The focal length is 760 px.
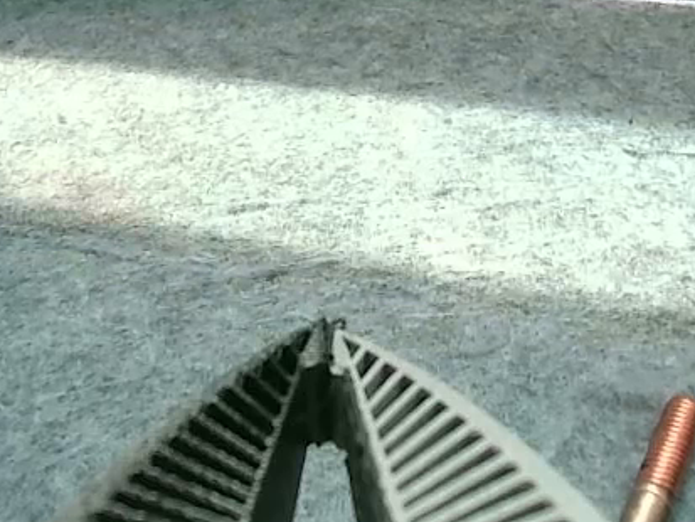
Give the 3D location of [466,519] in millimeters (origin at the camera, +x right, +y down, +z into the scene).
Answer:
(13, 29, 87)

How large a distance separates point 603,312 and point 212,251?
0.12 metres

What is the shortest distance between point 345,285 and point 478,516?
13.8 centimetres

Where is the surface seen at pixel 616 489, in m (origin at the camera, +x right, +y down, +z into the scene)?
(0.066, 0.056, 0.187)

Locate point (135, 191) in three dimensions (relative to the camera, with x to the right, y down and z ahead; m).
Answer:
(-0.068, -0.023, 0.246)

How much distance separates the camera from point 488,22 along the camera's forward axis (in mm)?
287

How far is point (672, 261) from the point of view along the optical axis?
223 millimetres

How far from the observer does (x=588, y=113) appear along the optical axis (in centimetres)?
25.8

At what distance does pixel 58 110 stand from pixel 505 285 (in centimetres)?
16.6

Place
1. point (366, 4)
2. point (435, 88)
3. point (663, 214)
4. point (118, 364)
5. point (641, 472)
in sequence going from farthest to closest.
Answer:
point (366, 4) → point (435, 88) → point (663, 214) → point (118, 364) → point (641, 472)

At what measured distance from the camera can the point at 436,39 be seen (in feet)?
0.93

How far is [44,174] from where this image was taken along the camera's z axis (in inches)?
9.89

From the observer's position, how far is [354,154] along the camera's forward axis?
9.89 inches

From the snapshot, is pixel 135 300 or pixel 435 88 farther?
pixel 435 88

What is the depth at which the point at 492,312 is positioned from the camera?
0.22m

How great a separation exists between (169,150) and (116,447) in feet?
0.33

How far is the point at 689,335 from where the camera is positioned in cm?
20.9

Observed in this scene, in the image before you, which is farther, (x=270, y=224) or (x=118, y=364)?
(x=270, y=224)

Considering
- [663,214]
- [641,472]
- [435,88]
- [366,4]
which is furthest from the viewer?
[366,4]

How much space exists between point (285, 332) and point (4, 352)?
0.08 metres

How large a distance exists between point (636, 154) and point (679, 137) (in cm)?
1.7

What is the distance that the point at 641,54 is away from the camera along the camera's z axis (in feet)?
0.90

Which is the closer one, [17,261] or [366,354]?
[366,354]
